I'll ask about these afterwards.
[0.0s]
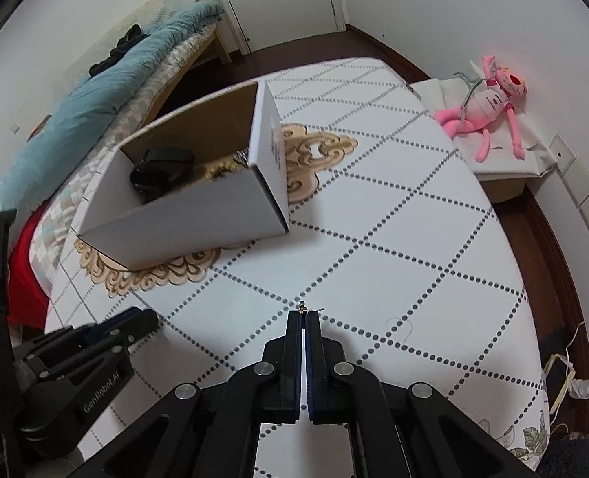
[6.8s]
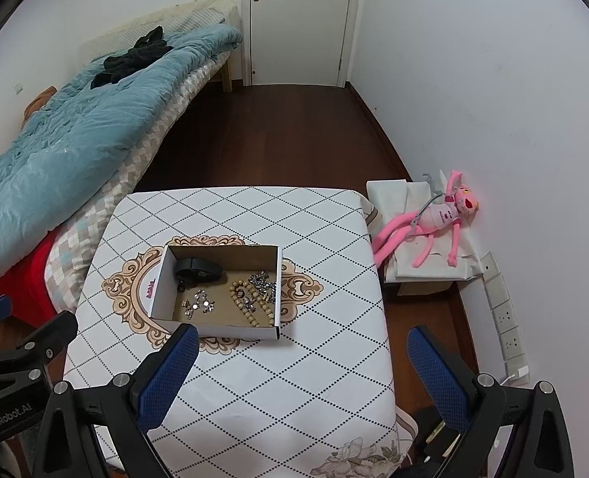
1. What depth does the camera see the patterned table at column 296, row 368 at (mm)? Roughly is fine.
It's about 325 millimetres away.
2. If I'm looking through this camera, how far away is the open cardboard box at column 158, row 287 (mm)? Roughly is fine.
I'd say 317 millimetres.
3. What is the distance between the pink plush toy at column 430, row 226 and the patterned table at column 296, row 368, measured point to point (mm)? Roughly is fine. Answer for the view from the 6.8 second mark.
Approximately 695 millimetres.
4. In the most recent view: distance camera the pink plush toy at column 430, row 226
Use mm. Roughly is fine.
Roughly 782 millimetres.
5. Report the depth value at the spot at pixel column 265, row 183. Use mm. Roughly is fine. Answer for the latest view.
It's roughly 1208 millimetres from the lens.
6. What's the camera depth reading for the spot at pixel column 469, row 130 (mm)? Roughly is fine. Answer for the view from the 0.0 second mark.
About 529 millimetres.
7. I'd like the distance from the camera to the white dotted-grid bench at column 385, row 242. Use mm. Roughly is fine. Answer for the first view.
It's 166 millimetres away.
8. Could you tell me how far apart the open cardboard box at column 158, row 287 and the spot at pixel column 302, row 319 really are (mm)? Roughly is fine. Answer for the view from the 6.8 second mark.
About 222 millimetres apart.
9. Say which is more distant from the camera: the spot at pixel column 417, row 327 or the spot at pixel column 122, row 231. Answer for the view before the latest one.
Looks like the spot at pixel column 122, row 231.
